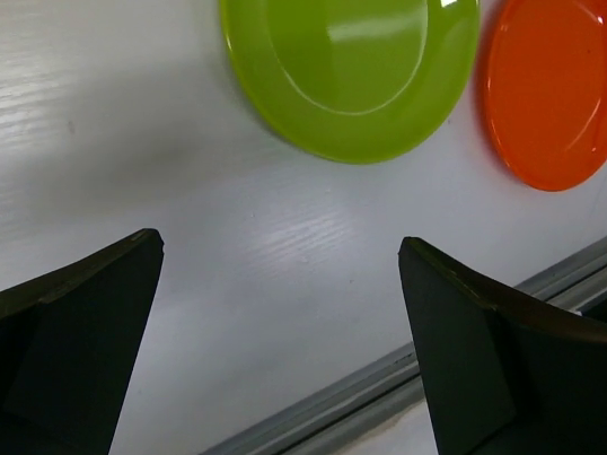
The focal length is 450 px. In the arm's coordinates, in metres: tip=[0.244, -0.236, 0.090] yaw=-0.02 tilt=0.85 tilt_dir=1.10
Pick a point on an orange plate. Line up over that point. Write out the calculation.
Orange plate: at (562, 64)
Going straight down, the gripper lands at: (213, 207)
Gap right in the picture ≈ 0.243 m
Gap up in the picture ≈ 0.086 m
Picture right, in the arm's axes = (cos(yaw), sin(yaw)) = (cos(-0.02), sin(-0.02)) = (1.000, -0.020)
Picture up, in the arm's axes = (-sin(yaw), cos(yaw)) = (0.020, 1.000)
Move = gap right · picture right + gap up · picture up = 0.243 · (1.000, -0.020) + 0.086 · (0.020, 1.000) = (0.245, 0.081) m
Goal = tip + move = (0.244, -0.236) + (0.245, 0.081) = (0.489, -0.155) m
Distance to move = √(0.245² + 0.081²) = 0.258 m
Already lined up (within 0.02 m)? 0.258 ≥ 0.02, so no
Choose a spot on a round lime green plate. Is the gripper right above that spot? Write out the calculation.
Round lime green plate: at (349, 15)
Going straight down, the gripper lands at: (213, 207)
Gap right in the picture ≈ 0.071 m
Gap up in the picture ≈ 0.097 m
Picture right, in the arm's axes = (cos(yaw), sin(yaw)) = (cos(-0.02), sin(-0.02)) = (1.000, -0.020)
Picture up, in the arm's axes = (-sin(yaw), cos(yaw)) = (0.020, 1.000)
Move = gap right · picture right + gap up · picture up = 0.071 · (1.000, -0.020) + 0.097 · (0.020, 1.000) = (0.073, 0.096) m
Goal = tip + move = (0.244, -0.236) + (0.073, 0.096) = (0.317, -0.140) m
Distance to move = √(0.073² + 0.096²) = 0.121 m
Lined up (within 0.02 m)? 0.121 ≥ 0.02, so no
